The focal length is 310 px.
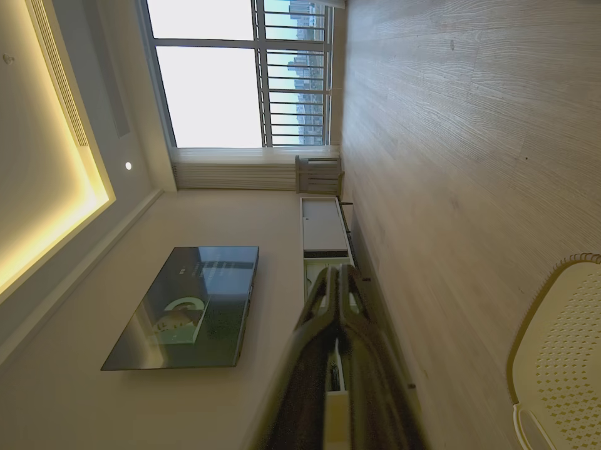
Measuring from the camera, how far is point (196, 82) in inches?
167.29

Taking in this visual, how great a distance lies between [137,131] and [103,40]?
1048 mm

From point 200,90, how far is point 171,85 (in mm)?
386

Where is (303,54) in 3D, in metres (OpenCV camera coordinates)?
(0.049, -2.103, 3.813)

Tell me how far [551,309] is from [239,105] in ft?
14.547

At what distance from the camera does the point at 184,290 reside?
7.853ft

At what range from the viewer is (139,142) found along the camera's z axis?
423.8 centimetres

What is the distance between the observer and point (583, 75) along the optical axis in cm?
46.7

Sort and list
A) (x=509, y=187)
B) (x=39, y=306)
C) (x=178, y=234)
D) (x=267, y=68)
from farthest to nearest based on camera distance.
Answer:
(x=267, y=68), (x=178, y=234), (x=39, y=306), (x=509, y=187)

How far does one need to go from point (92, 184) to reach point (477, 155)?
145.91 inches

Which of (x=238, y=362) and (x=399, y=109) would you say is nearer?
(x=399, y=109)

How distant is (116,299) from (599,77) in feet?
9.582

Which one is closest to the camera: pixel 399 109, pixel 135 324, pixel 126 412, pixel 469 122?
pixel 469 122

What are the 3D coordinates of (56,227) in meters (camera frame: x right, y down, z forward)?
(-2.170, 0.020, 2.977)

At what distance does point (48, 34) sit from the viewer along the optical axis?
114.29 inches

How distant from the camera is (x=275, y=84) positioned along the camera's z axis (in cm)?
402.3

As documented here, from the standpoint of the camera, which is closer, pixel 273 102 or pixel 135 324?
pixel 135 324

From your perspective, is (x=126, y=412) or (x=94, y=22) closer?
(x=126, y=412)

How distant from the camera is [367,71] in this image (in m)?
2.225

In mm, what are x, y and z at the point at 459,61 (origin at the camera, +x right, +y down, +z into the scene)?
(485, -503, 891)

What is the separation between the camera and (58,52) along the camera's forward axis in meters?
2.972

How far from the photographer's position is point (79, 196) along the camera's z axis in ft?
10.688

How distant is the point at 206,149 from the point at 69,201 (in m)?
1.871
